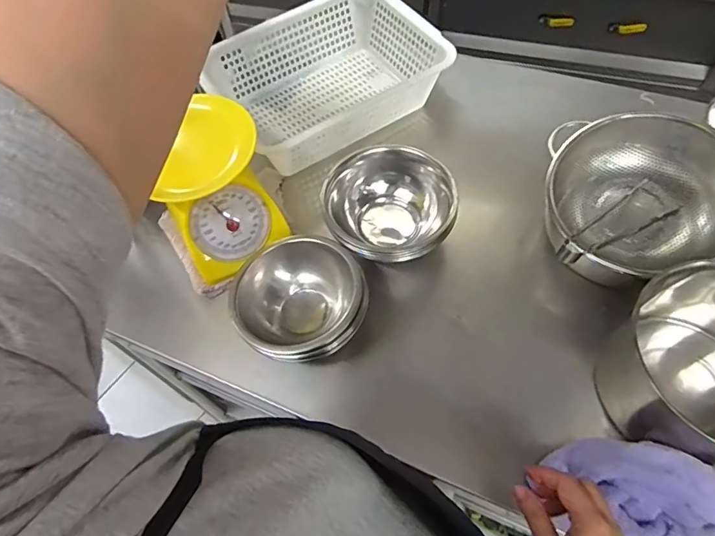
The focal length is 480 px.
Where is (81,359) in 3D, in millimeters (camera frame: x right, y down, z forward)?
(-87, 29, 147)

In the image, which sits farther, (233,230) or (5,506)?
(233,230)

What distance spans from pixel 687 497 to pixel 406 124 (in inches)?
24.71

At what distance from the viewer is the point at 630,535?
48.2cm

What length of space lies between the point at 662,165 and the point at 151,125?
65.8 cm

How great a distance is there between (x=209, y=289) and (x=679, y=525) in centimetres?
59.7

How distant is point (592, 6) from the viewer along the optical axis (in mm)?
1339

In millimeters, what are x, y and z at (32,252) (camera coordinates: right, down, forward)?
(-79, -4, 113)

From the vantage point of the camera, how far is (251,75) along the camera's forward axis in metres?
0.834

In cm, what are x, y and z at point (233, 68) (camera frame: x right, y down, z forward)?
(-21.4, -34.1, 80.7)

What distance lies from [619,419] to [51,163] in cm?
60.0

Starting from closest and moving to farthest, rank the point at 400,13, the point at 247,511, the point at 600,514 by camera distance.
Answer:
the point at 247,511 → the point at 600,514 → the point at 400,13

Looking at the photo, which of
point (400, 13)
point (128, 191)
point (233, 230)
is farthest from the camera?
point (400, 13)

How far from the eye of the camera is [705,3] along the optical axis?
123.5 centimetres

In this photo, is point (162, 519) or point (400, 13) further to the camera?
point (400, 13)

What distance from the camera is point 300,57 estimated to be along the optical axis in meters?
0.868

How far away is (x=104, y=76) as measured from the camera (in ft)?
0.375

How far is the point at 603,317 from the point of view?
625mm

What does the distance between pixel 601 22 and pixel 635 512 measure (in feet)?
4.384

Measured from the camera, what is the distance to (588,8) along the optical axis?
4.421ft

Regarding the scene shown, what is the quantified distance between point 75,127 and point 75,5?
0.027 m

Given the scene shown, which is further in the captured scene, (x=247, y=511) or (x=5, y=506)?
(x=247, y=511)

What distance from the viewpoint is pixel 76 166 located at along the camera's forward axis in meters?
0.117
